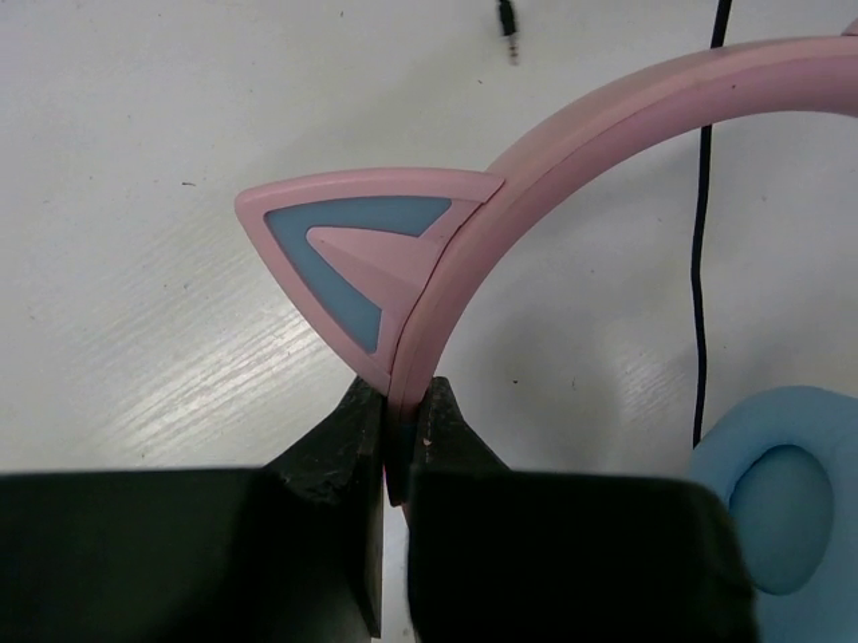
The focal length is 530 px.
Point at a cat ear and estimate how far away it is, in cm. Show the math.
Location: (355, 241)
Edge pixels: (265, 186), (428, 278)
Size in pixels = √((428 − 265)² + (278 − 186)²) = 187 px
True size ≈ 3.7 cm
Distance = focal length × true size / size in pixels = 530 × 3.7 / 187 = 10.5 cm
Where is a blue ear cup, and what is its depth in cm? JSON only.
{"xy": [784, 503], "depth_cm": 15.9}
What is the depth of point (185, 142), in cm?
26.5
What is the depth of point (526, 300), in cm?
27.9
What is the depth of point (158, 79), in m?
0.263
